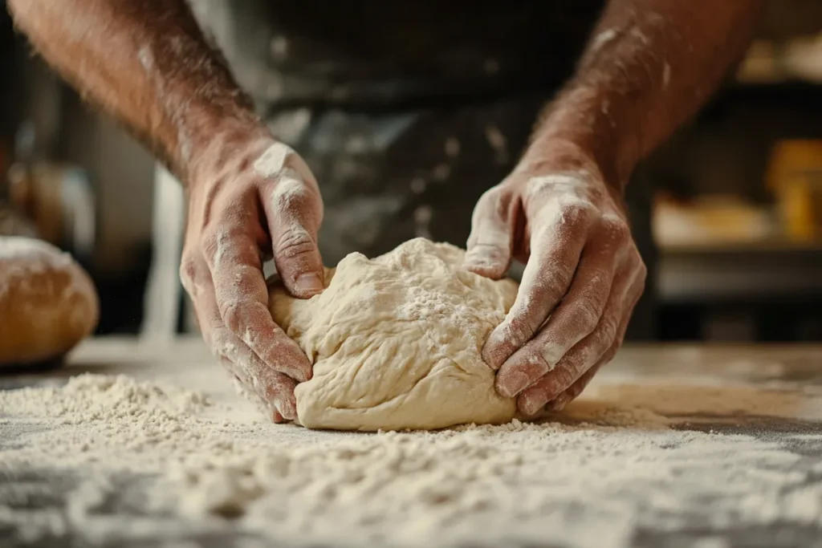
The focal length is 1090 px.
(1) Tell me whether the point at (316,363) is closer to the camera than the point at (149,85).
Solution: Yep
(2) I'd like the distance from the camera to the kneaded dough at pixel (398,342). Use inches.
Solution: 29.6 inches
(3) Judging from the image, how far is the kneaded dough at pixel (398,342) from the point at (308,405) in inches?
Solution: 3.0 inches
